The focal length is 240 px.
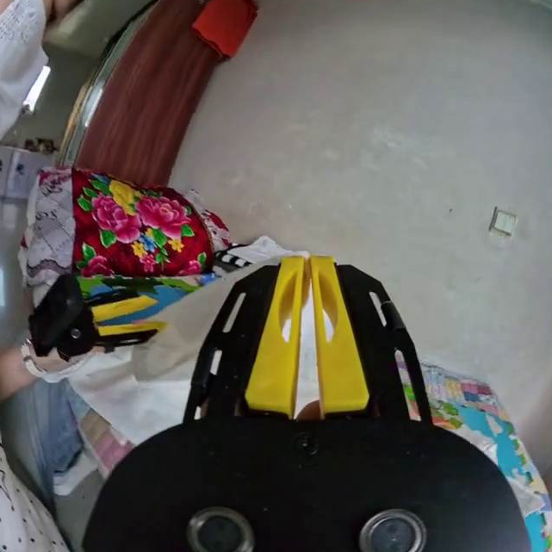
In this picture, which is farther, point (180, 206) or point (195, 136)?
point (195, 136)

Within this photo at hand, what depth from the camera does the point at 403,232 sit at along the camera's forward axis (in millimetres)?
1110

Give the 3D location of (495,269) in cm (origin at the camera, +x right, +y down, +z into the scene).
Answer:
(109.0, -1.4, 90.0)

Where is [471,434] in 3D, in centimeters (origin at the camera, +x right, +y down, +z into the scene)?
(65.5, 58.0, 57.1)

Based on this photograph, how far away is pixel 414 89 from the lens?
96.6 cm

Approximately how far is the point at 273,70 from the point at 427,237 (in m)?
1.518

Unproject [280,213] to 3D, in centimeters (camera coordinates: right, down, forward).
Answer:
(2.1, -36.7, 142.2)

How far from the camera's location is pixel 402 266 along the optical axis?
1133 mm

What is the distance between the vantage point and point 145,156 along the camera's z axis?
147.6 cm

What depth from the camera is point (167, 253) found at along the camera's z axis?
1.109 metres

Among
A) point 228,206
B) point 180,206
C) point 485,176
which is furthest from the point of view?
point 228,206

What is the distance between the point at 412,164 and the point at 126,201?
145.2cm

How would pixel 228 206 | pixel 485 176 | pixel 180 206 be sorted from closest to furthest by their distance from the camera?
pixel 485 176 → pixel 180 206 → pixel 228 206

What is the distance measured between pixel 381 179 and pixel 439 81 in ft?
2.406

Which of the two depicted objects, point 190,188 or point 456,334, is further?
point 190,188

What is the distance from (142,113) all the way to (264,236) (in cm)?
118.7

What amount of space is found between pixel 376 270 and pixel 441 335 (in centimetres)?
49.9

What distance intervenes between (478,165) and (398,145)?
449 mm

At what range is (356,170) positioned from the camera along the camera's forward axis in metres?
1.186

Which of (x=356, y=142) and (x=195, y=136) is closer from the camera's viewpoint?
(x=356, y=142)

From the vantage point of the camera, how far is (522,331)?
2.774 ft

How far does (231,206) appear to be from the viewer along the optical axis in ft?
5.171

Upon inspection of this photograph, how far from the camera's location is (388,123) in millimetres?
1069
